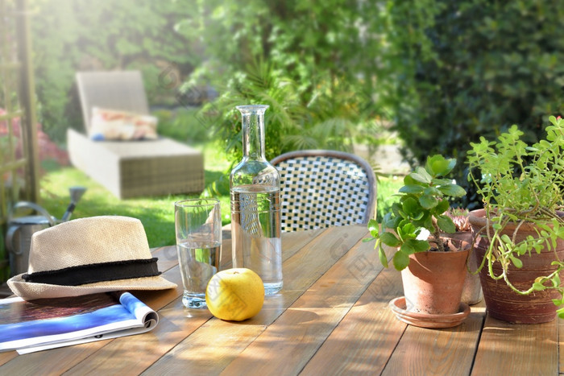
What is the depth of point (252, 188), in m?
1.262
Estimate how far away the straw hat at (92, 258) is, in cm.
126.1
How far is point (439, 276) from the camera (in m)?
1.084
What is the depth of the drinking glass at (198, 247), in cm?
118.1
